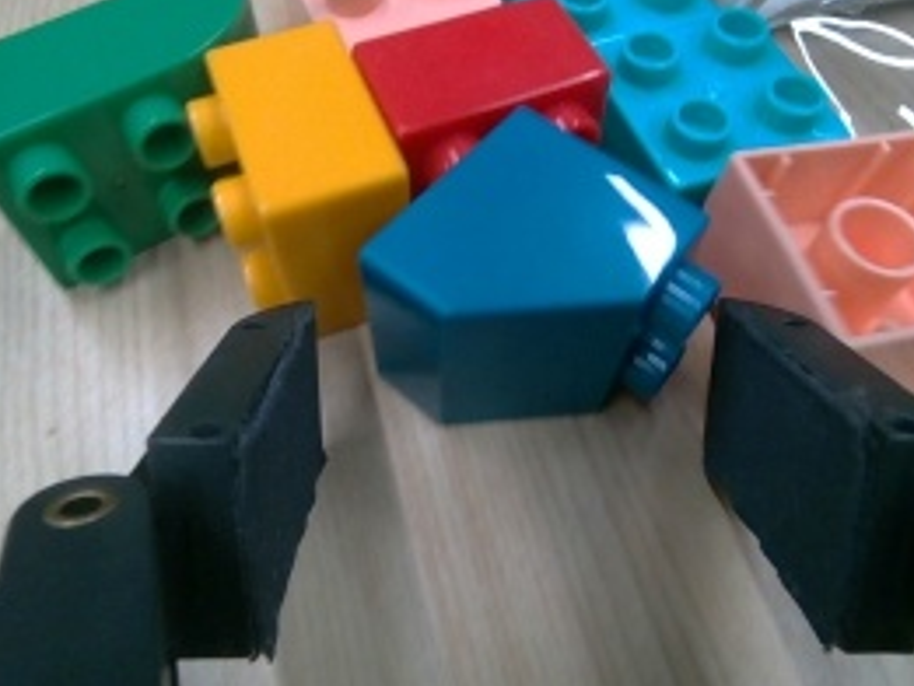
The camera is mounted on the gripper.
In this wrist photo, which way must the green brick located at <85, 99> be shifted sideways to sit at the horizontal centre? Right
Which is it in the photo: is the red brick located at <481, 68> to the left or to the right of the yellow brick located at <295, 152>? Right
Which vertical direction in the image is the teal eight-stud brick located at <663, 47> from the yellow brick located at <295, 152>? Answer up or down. Up
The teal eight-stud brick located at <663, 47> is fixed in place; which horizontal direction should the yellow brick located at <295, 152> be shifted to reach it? Right
